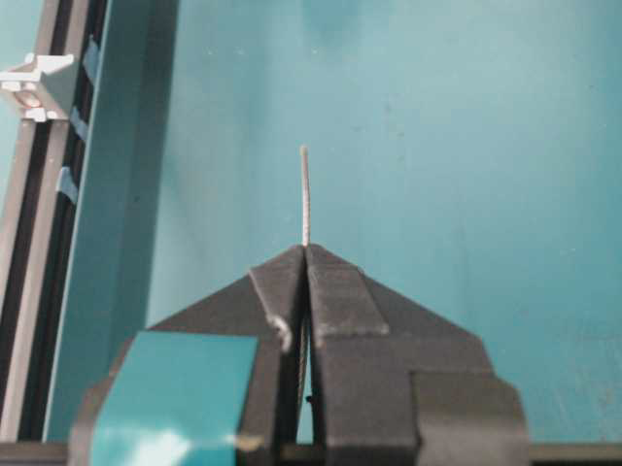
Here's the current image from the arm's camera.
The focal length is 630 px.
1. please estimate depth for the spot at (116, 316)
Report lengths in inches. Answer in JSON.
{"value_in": 10.1}
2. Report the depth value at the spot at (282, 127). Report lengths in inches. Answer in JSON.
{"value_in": 11.3}
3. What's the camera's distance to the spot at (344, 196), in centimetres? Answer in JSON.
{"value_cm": 27.5}
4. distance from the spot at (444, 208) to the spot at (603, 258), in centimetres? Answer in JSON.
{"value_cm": 6.9}
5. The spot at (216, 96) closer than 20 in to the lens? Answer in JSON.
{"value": true}
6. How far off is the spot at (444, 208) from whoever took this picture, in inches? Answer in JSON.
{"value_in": 10.8}
